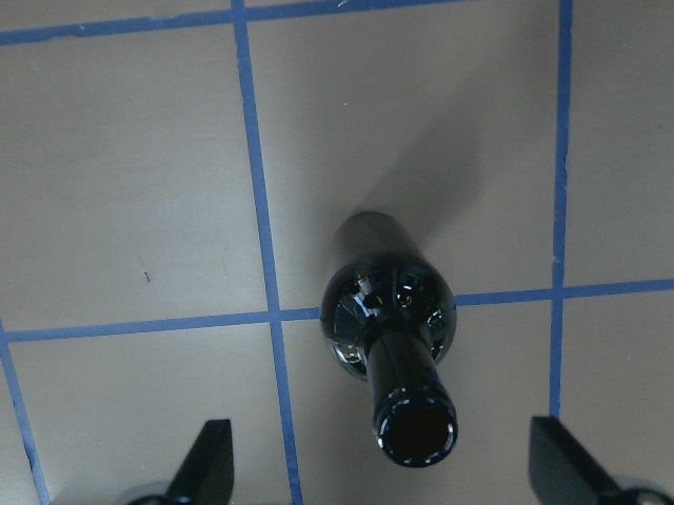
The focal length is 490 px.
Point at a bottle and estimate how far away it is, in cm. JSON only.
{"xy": [387, 307], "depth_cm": 23.3}
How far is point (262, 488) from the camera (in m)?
0.46
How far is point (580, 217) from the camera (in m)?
0.39
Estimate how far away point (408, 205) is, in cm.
39.1
